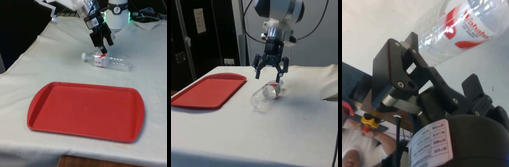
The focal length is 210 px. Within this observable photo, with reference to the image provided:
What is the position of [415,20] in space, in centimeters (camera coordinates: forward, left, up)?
(33.4, 1.6, 9.9)

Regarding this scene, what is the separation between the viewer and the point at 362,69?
0.561 metres

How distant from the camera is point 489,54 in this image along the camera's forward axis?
0.349m

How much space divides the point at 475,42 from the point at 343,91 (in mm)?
3801

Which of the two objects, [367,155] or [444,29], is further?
[367,155]

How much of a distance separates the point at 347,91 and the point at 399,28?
3.532 meters

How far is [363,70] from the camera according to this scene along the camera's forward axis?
0.566 meters

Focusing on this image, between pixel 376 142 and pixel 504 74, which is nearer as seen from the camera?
pixel 504 74

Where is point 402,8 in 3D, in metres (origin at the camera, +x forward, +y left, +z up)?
(0.322, 0.035, 0.113)

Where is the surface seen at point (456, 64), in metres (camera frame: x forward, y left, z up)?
(0.404, -0.058, 0.035)

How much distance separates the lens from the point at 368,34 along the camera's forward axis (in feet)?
1.347

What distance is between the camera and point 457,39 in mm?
248

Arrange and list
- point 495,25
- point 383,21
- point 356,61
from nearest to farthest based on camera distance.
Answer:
point 495,25, point 383,21, point 356,61

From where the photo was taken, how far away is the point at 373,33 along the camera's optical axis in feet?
1.319

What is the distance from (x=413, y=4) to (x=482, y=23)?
129 millimetres

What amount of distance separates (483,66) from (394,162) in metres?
0.709

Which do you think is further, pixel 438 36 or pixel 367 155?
pixel 367 155

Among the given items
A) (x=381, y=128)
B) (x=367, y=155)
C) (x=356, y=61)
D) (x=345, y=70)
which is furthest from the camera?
(x=345, y=70)

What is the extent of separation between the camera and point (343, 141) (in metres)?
1.688

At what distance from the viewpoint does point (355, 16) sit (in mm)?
373

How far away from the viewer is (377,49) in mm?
448

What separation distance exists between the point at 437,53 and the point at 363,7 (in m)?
0.159

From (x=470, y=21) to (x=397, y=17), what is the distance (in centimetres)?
15.7
